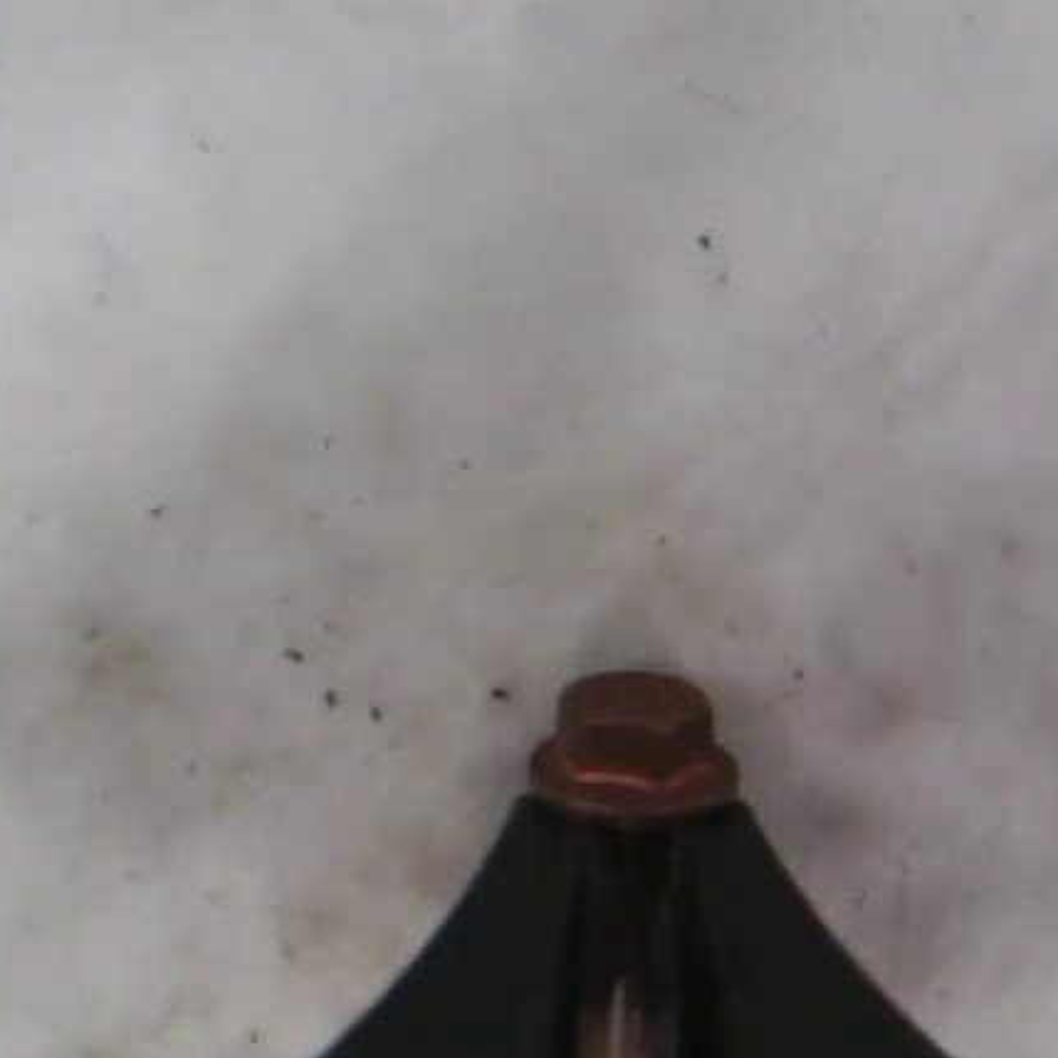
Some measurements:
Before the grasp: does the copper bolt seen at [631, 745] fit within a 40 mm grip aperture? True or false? True
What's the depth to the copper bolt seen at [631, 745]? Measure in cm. 11.5 cm
